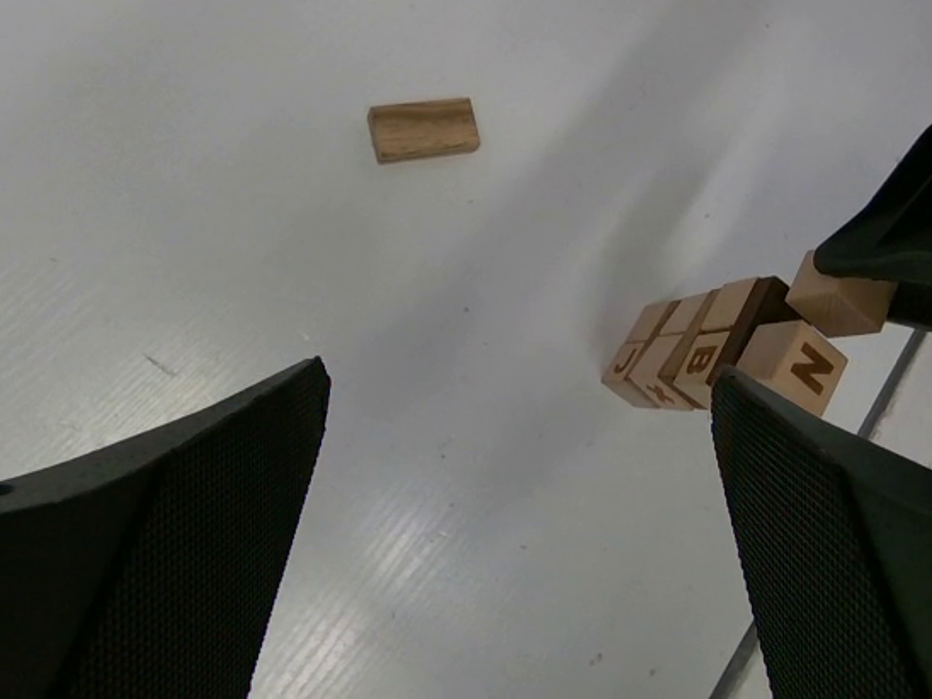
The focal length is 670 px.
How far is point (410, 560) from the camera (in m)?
0.364
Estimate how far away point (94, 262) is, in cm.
32.6
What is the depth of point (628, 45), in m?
0.454
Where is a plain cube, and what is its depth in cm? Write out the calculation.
Position in the image: (837, 296)
Endpoints: (791, 283), (884, 319)
Span in the image = √((884 − 791)² + (319 − 283)²) = 100 px
Real span ≈ 4.0 cm
Distance = focal length × real span ÷ span in the image = 670 × 4.0 ÷ 100 = 26.8 cm
